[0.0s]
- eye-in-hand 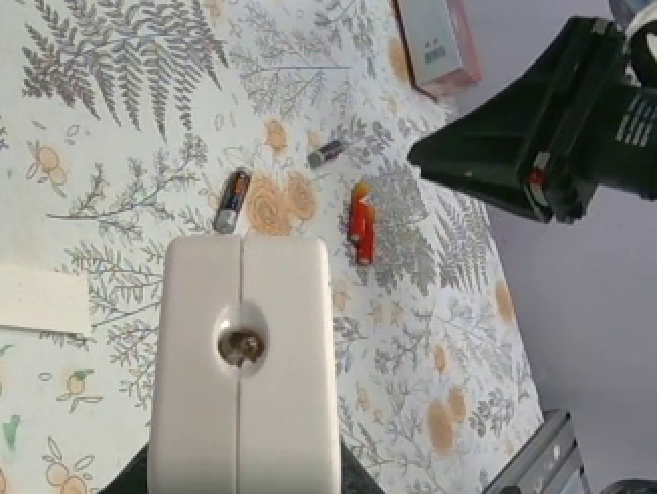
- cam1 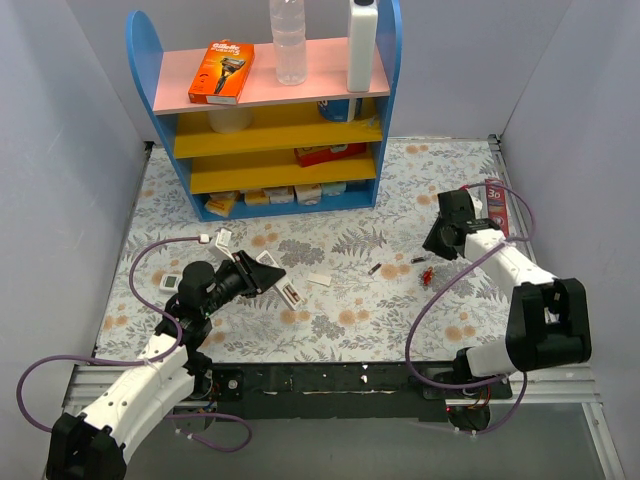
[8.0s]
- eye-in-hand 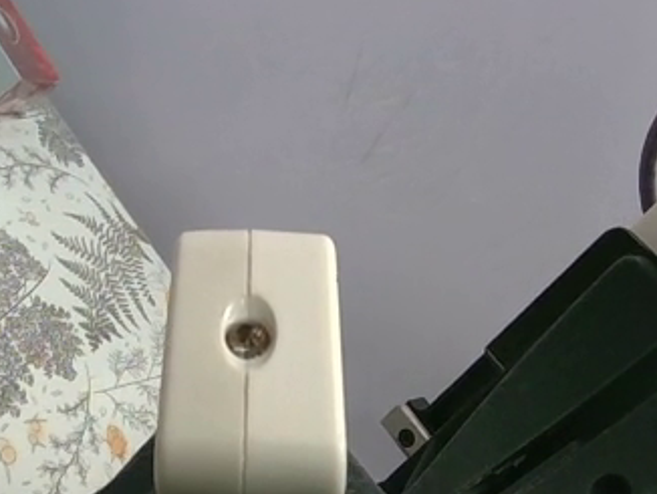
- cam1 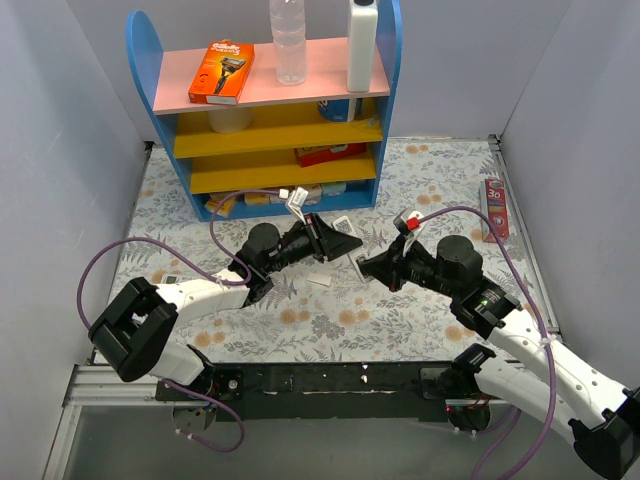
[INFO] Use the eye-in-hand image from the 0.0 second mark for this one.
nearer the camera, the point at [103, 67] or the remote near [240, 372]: The remote near [240, 372]
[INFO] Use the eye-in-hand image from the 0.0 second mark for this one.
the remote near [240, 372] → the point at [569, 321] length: 75.5 cm
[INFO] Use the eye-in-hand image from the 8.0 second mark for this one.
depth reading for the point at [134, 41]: 64.1 cm
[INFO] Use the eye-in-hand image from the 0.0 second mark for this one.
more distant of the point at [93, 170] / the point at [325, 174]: The point at [325, 174]
